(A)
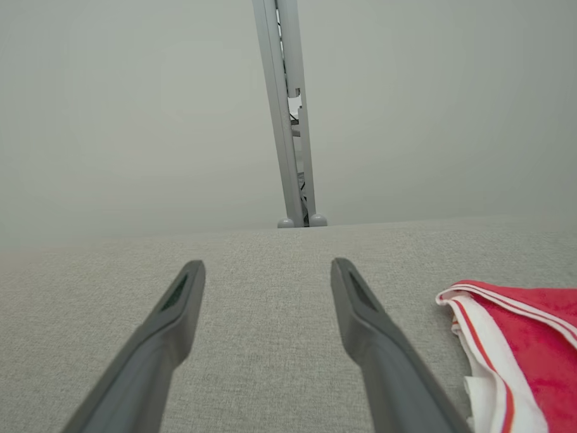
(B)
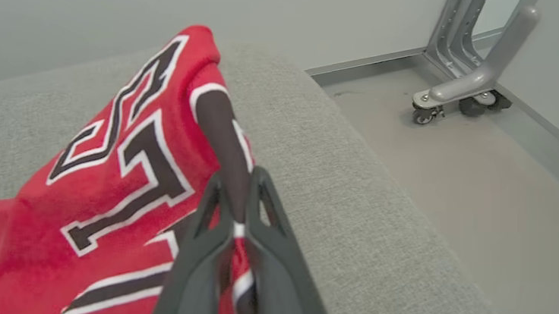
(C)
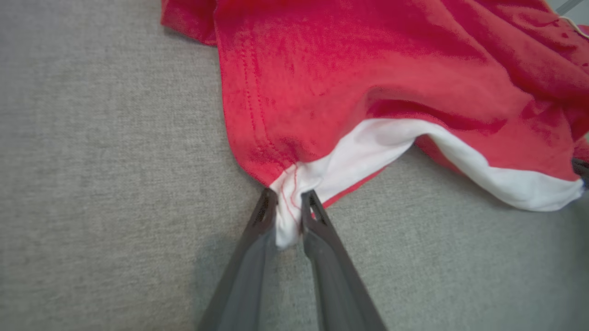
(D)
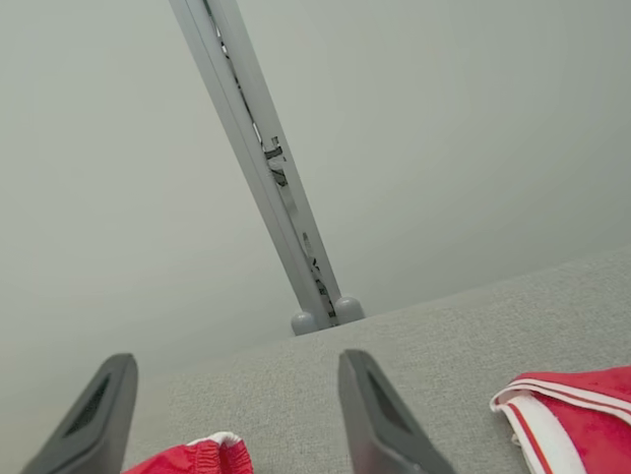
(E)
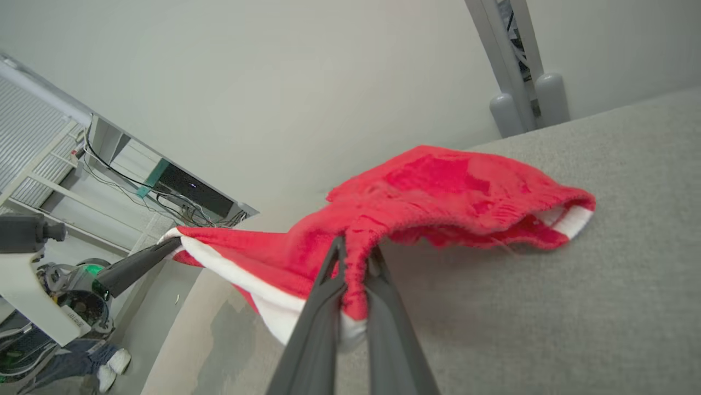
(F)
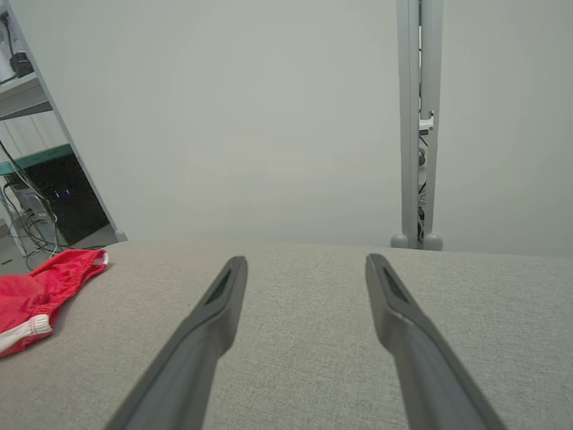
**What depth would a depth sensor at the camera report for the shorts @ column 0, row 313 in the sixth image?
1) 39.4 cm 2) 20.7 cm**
1)

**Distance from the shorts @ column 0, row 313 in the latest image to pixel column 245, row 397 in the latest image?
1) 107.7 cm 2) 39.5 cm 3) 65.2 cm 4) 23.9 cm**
2)

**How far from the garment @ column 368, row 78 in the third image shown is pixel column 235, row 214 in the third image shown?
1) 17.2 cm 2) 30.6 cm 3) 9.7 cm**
3)

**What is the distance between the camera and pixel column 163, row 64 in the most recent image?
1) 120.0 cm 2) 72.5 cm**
2)

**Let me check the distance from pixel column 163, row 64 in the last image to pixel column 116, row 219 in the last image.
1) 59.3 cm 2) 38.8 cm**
1)

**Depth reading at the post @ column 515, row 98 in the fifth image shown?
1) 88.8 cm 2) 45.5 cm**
2)

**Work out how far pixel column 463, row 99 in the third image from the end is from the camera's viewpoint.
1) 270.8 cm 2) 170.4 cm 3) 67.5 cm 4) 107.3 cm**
3)

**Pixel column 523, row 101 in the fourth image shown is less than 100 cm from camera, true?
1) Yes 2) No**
1)

